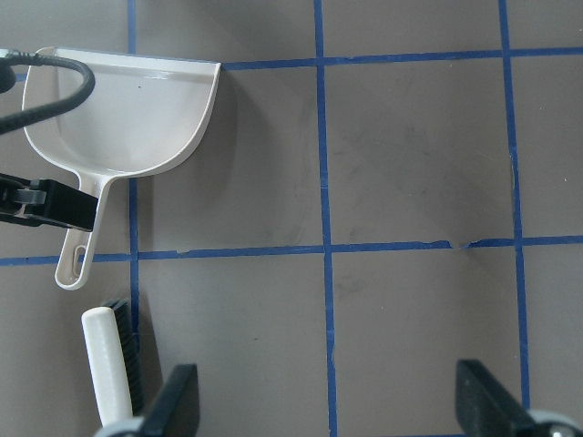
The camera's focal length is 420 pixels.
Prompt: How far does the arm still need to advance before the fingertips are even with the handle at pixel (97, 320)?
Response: about 311 mm

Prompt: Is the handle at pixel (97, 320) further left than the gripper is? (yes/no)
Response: yes

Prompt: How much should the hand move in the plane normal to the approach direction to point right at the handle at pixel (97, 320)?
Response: 234 mm to the left and 87 mm down

